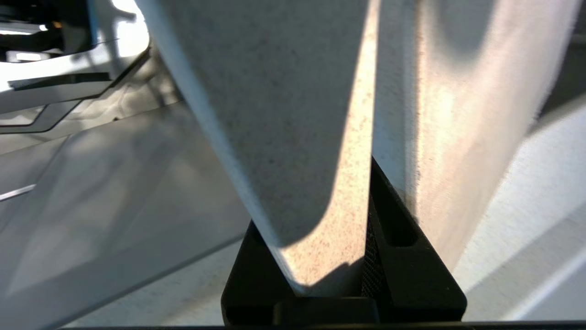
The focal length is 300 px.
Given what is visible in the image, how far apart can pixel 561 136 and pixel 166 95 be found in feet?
2.751

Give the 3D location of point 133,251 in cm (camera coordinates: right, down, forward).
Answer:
(-14.2, 7.5, 25.9)

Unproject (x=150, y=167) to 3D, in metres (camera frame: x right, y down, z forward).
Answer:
(-0.207, 0.000, 0.423)

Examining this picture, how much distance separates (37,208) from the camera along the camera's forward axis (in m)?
0.379

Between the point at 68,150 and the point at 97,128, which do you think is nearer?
the point at 68,150

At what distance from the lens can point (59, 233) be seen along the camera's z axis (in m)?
0.311

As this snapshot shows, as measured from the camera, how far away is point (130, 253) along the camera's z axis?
25.7 cm

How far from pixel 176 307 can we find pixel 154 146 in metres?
0.392

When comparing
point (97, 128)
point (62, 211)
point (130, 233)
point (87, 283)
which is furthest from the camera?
point (97, 128)

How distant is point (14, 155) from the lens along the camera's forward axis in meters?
0.655

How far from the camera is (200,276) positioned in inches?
7.40

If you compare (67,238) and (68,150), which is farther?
(68,150)

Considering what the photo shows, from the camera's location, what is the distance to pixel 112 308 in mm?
178

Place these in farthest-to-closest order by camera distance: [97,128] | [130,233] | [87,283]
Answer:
1. [97,128]
2. [130,233]
3. [87,283]

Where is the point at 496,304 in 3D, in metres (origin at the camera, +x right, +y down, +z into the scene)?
(0.220, 0.150, 0.317)

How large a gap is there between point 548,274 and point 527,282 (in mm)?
30

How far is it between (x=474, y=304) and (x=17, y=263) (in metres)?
0.467

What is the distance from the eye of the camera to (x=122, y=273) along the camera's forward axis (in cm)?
23.7

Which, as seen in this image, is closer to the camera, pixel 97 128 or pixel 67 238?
pixel 67 238

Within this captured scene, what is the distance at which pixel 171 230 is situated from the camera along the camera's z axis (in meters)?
0.277

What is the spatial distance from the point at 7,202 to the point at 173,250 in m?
0.347

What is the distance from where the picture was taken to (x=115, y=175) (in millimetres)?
423

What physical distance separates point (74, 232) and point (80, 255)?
5.3cm
